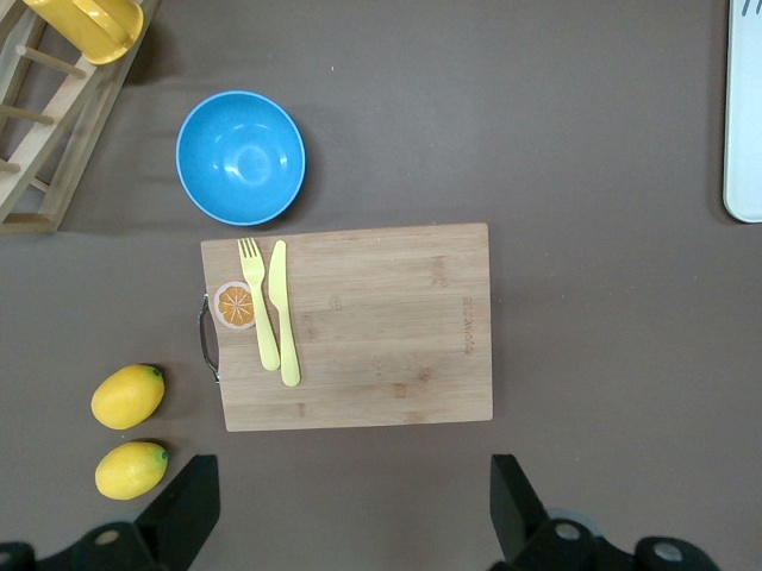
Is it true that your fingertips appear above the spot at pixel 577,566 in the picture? Yes.
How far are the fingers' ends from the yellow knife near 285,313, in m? Approx. 0.388 m.
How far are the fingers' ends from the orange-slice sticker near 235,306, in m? Approx. 0.408 m.
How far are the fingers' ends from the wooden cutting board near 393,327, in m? Approx. 0.374 m.
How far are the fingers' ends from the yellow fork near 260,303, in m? Approx. 0.393 m.
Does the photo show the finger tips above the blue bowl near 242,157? No.
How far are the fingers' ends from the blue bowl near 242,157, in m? Approx. 0.428 m.
